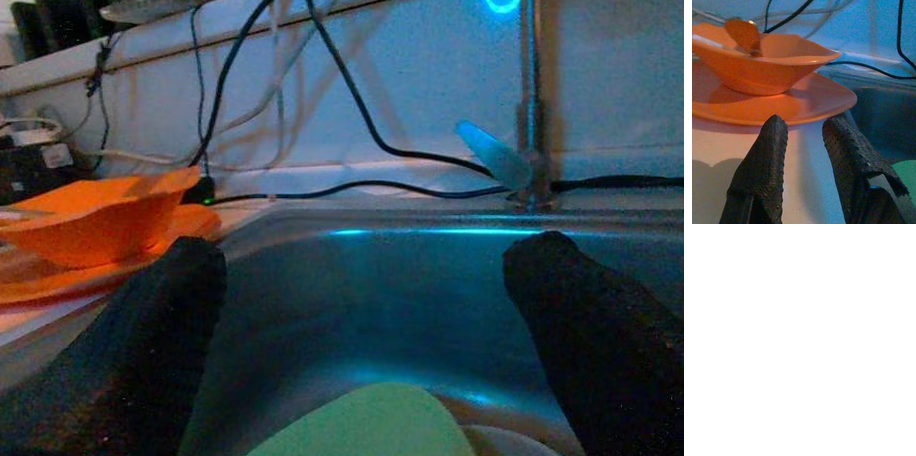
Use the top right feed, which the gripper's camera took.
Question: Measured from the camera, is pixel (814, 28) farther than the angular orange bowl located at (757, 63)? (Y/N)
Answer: Y

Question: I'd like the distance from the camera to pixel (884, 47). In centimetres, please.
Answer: 43.3 cm

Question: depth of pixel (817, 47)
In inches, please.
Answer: 10.9 in

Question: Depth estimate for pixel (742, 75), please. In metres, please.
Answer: 0.182 m

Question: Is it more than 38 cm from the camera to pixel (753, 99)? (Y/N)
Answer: N

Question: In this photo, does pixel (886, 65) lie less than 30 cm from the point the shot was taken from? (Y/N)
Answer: N

